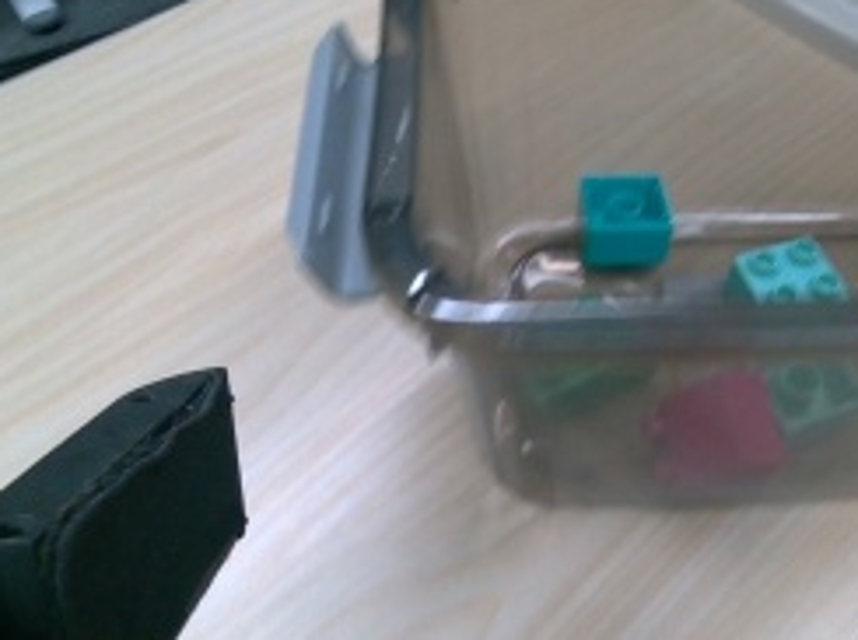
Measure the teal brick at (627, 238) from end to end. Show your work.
Real size ≈ 3.9 cm
Opposite edges: (624, 177), (630, 272)
Size in pixels = √((630 − 624)² + (272 − 177)²) = 95 px
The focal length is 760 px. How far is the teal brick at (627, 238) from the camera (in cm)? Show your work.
Distance from the camera = focal length × real size ÷ size in pixels = 760 × 3.9 ÷ 95 = 31.2 cm
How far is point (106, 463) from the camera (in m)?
0.071
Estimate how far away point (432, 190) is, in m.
0.181
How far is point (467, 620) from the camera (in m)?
0.236
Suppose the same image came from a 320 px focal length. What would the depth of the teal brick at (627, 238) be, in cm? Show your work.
Distance from the camera = focal length × real size ÷ size in pixels = 320 × 3.9 ÷ 95 = 13.1 cm
